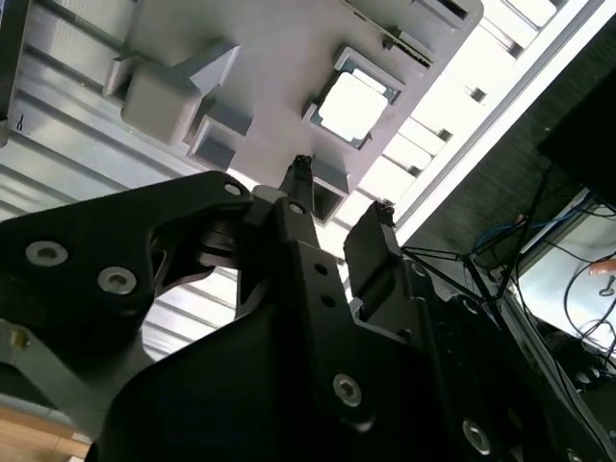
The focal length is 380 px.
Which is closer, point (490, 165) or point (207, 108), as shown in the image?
point (207, 108)

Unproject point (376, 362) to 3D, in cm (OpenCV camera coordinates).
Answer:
(1.5, 2.8, 7.9)

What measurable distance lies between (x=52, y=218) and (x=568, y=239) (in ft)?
4.77

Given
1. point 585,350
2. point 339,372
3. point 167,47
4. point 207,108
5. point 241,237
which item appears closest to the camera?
point 339,372

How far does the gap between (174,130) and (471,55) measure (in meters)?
0.24

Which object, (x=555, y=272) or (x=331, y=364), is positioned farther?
(x=555, y=272)

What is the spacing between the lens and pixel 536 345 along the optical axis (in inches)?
43.01

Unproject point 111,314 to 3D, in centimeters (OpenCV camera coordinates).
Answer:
(-3.2, 1.4, 6.3)

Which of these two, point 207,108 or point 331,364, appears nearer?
point 331,364

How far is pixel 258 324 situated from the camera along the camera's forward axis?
3.04 inches

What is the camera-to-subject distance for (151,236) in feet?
0.27

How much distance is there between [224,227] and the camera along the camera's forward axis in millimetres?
107

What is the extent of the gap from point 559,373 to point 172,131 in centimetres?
125.2

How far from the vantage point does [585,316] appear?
55.47 inches

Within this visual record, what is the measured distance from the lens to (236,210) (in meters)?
0.11

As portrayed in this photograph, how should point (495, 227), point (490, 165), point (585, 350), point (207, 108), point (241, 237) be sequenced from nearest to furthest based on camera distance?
point (241, 237) < point (207, 108) < point (490, 165) < point (495, 227) < point (585, 350)

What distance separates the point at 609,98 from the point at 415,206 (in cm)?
106.8

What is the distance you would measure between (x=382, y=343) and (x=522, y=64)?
11.81 inches

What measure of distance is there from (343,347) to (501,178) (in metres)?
1.37

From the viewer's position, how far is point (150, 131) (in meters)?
0.18

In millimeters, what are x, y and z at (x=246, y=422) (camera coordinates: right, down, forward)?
(-9, 30, 59)

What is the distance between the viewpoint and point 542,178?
4.145 feet

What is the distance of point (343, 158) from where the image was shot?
332 millimetres
